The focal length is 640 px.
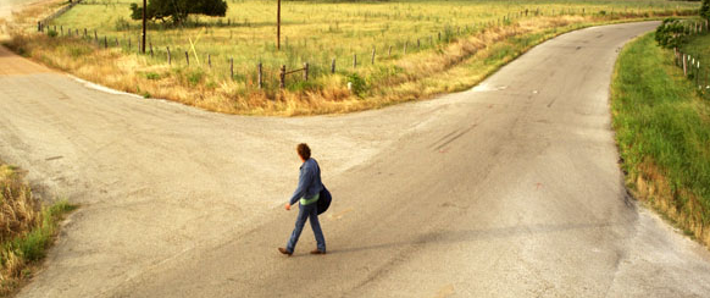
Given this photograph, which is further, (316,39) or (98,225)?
(316,39)

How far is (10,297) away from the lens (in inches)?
302

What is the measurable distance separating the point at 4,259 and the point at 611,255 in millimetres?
8543

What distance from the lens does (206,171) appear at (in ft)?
43.9

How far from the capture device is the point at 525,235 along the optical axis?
32.5 feet

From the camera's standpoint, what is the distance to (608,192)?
12.4 m

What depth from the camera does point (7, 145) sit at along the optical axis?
15.5 meters

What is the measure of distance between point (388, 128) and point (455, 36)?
72.6 feet

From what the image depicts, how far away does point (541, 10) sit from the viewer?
7715 centimetres

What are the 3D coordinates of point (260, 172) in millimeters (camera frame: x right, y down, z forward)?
(-1994, 500, 13312)

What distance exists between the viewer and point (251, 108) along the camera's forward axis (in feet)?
65.1

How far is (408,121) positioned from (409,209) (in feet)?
25.0

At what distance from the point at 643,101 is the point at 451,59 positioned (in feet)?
36.3

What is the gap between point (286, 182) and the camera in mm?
12658

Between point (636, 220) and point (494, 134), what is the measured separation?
6.06 meters

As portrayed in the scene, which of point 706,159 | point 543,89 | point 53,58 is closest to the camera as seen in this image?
point 706,159

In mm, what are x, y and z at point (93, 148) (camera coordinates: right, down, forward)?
(-6399, -16, 15288)

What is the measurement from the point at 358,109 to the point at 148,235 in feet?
36.0

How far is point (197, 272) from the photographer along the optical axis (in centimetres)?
828

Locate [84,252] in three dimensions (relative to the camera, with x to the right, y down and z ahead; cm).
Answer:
(-395, 151, 912)

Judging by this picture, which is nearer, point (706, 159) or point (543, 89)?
point (706, 159)

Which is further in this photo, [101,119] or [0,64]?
[0,64]

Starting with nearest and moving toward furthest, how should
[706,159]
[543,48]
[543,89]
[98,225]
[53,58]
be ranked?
[98,225], [706,159], [543,89], [53,58], [543,48]
